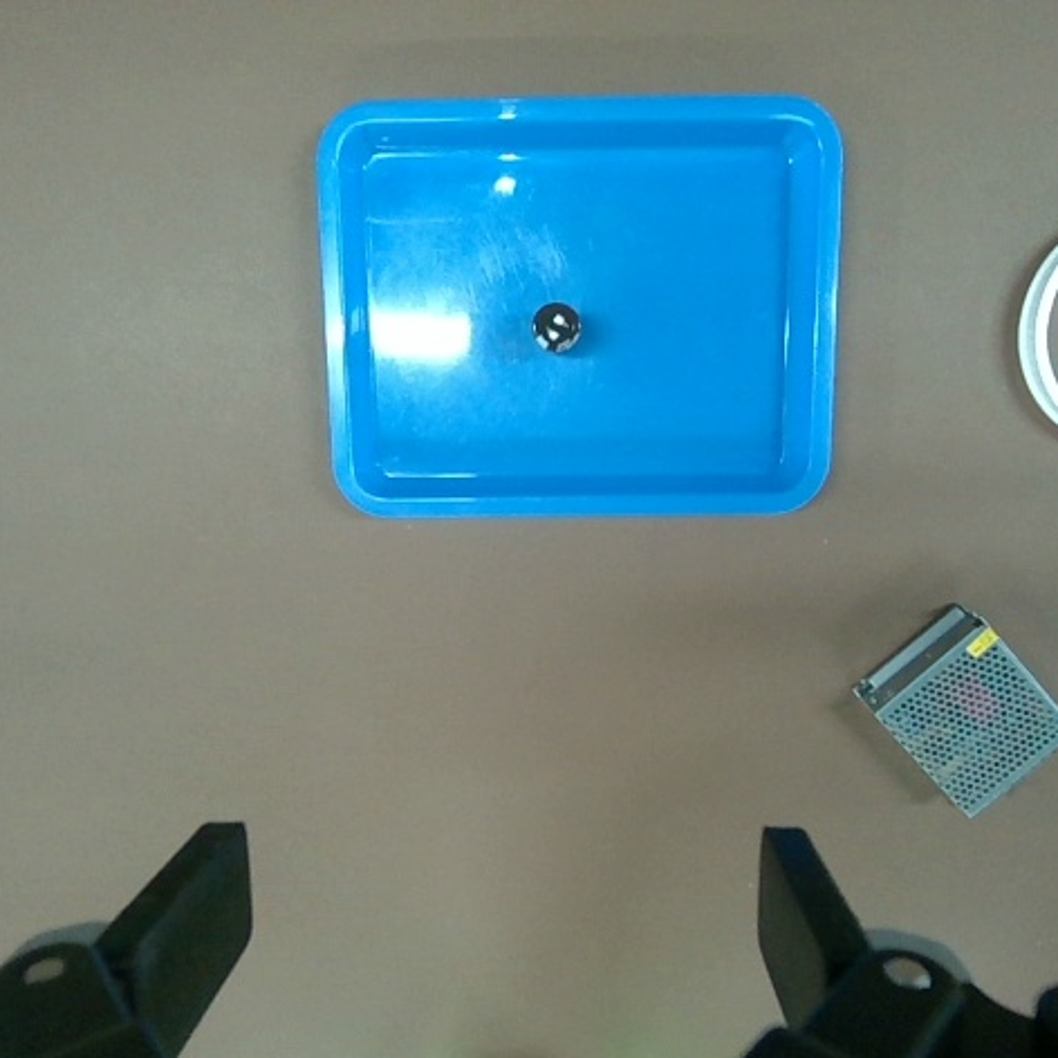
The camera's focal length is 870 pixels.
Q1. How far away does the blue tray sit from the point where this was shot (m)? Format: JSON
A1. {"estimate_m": 0.576}

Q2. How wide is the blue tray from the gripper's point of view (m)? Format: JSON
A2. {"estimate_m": 0.336}

